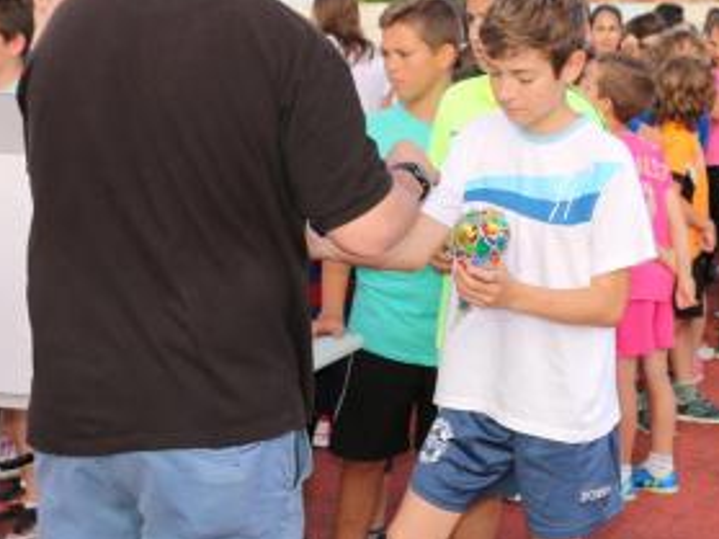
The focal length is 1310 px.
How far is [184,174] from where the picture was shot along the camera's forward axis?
2.33 meters

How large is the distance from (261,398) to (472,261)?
0.70m

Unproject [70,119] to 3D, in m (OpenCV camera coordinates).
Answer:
(-0.51, -0.27, 2.38)

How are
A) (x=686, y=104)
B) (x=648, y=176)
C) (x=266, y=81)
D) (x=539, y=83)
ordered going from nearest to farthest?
1. (x=266, y=81)
2. (x=539, y=83)
3. (x=648, y=176)
4. (x=686, y=104)

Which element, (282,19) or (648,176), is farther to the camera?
(648,176)

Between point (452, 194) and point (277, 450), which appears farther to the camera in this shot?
point (452, 194)

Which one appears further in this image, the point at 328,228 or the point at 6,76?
the point at 6,76

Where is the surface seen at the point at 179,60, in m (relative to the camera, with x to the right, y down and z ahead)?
(-0.31, -0.36, 2.29)

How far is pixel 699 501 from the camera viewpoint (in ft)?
17.4

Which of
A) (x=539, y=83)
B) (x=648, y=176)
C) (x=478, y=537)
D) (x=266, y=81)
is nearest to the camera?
(x=266, y=81)

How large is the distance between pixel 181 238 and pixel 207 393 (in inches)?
11.1

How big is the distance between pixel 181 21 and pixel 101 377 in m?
0.66

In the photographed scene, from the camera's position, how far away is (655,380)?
5279 millimetres

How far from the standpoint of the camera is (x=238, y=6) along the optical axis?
2.29m

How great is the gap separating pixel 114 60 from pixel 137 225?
0.96 ft

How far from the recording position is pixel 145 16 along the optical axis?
232cm

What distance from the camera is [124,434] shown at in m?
2.41

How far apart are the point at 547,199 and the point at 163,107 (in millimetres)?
1129

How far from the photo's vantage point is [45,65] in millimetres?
2421

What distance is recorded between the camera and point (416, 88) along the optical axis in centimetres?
402

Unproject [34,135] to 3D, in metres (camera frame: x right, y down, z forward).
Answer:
(-0.59, -0.25, 2.46)

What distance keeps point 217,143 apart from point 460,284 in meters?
0.84

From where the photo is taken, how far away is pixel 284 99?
2307 millimetres
